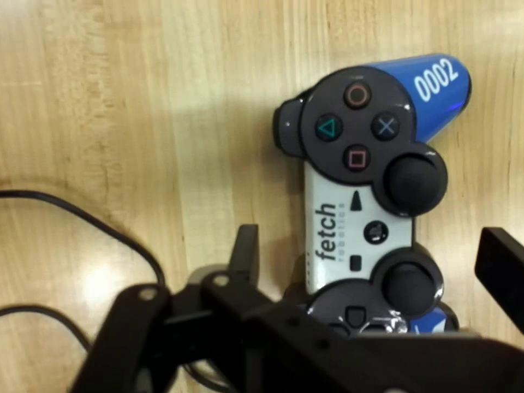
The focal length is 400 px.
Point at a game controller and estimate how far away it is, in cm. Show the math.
Location: (354, 126)
Opposite edges: (362, 66), (402, 247)
Span in the image = √((402 - 362)² + (247 - 66)²) = 185 px
Actual span ≈ 7.6 cm
Depth = focal length · actual span / span in the image = 400 · 7.6 / 185 = 16.4 cm
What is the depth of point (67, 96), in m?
0.20
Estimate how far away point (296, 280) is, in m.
0.22
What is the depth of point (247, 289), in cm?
11.1
